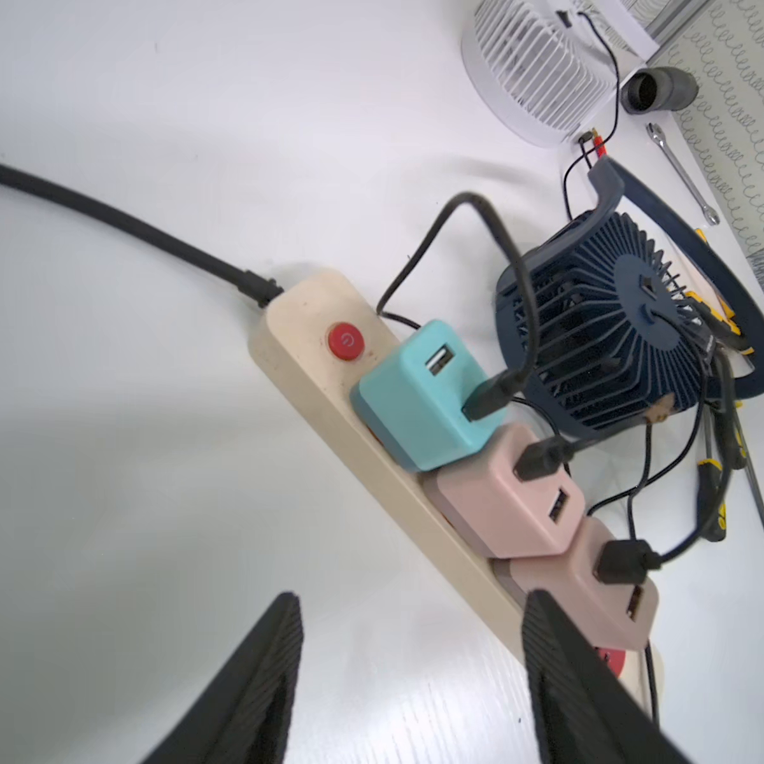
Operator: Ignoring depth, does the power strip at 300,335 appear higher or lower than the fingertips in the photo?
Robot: Higher
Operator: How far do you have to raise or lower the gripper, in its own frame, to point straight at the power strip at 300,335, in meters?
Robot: 0.023 m up
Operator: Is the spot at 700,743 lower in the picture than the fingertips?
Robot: Yes
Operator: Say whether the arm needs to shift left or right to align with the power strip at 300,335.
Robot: Left
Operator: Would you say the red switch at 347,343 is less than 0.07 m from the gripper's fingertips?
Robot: No
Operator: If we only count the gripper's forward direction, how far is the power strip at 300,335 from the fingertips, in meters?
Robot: 0.098 m
